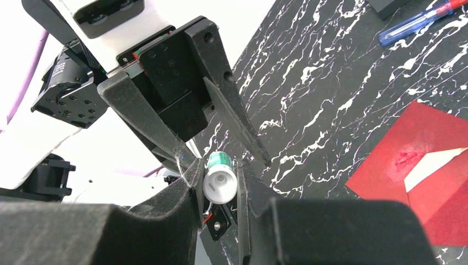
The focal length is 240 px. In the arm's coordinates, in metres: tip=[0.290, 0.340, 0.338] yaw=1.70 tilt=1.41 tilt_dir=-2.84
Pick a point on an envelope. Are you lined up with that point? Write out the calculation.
Envelope: pixel (411, 172)
Going straight down, the gripper lands at: (221, 163)
Gap right in the image ≈ 0.047 m
Gap up in the image ≈ 0.047 m (as if seen from straight overhead; perspective puts the point's pixel below the landing spot)
Image right, in the arm's axes = (cos(yaw), sin(yaw)) = (cos(1.70), sin(1.70)) = (-0.129, 0.992)
Image up, in the arm's axes = (-sin(yaw), cos(yaw)) = (-0.992, -0.129)
Move = gap right · image right + gap up · image up = 0.047 · (-0.129, 0.992) + 0.047 · (-0.992, -0.129) = (-0.053, 0.041) m
Goal = tip + move = (0.290, 0.340) + (-0.053, 0.041) = (0.237, 0.381) m
Length of the move = √((-0.053)² + 0.041²) = 0.067 m
Lined up (within 0.02 m)? 0.067 ≥ 0.02, so no
